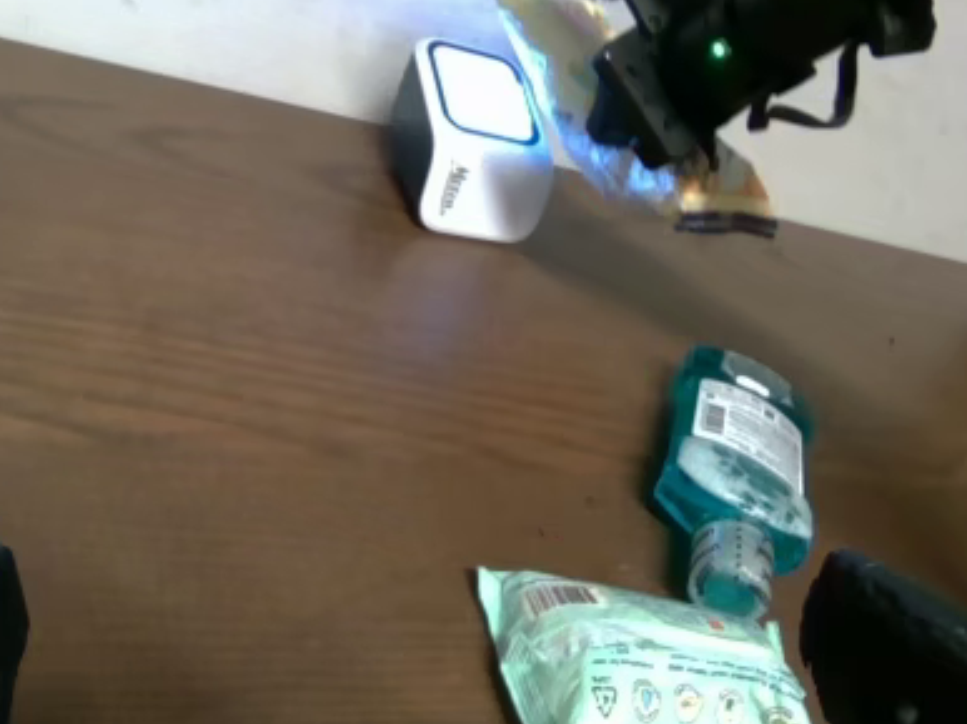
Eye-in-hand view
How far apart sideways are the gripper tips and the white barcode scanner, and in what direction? Right by 37mm.
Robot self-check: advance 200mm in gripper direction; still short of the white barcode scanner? Yes.
